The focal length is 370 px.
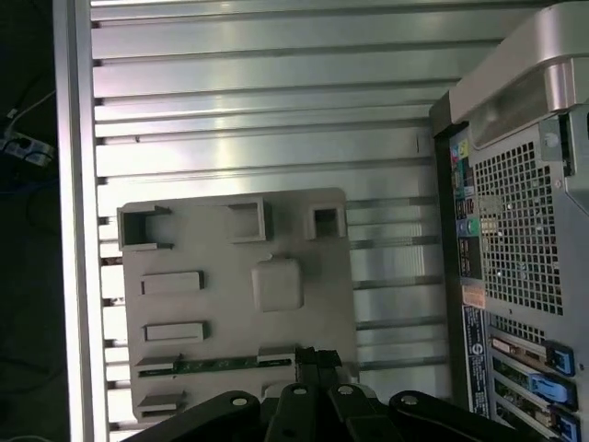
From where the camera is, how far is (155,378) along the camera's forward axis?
1.063 feet

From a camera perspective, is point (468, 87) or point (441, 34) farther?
point (441, 34)

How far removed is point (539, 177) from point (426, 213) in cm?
13.7

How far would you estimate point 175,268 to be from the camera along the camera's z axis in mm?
347

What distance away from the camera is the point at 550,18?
201mm

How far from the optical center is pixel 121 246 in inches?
12.18

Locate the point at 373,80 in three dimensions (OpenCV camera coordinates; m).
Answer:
(0.081, -0.147, 0.366)

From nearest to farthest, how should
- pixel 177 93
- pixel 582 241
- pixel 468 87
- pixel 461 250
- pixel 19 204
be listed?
pixel 582 241 → pixel 468 87 → pixel 461 250 → pixel 177 93 → pixel 19 204

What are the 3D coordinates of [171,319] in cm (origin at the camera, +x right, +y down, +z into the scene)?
(-11.5, 8.9, 34.5)

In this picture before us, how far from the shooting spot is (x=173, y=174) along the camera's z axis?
36.0 centimetres

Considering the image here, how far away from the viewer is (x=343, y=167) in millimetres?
363

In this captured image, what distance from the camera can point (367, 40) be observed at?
0.368m

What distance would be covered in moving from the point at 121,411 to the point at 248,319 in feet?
0.502

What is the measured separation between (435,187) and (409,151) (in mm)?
45

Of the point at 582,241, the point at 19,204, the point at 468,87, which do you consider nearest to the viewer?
the point at 582,241

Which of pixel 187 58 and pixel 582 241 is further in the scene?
pixel 187 58

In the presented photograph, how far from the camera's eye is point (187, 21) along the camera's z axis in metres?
0.366

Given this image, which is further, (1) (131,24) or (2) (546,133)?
(1) (131,24)

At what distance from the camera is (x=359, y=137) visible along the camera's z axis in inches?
14.33

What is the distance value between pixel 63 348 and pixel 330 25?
124.0 centimetres

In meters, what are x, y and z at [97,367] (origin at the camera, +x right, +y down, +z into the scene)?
(-0.190, 0.137, 0.350)

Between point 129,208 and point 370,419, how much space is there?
27.8 centimetres

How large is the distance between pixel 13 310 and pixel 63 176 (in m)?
1.074
